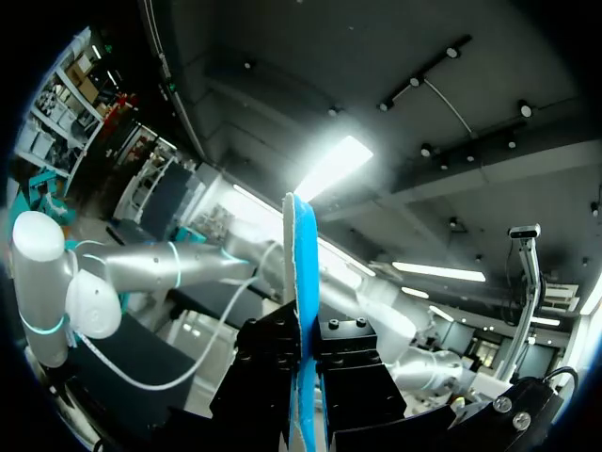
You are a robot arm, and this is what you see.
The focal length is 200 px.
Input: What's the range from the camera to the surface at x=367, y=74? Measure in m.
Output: 1.575 m
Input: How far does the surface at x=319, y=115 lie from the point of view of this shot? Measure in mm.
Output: 2526 mm
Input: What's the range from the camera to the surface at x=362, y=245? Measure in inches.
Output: 212.9 in
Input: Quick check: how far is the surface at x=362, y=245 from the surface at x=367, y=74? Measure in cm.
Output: 445.2 cm
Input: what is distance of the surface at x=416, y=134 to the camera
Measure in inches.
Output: 74.8 in
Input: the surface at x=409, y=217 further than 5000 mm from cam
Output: no
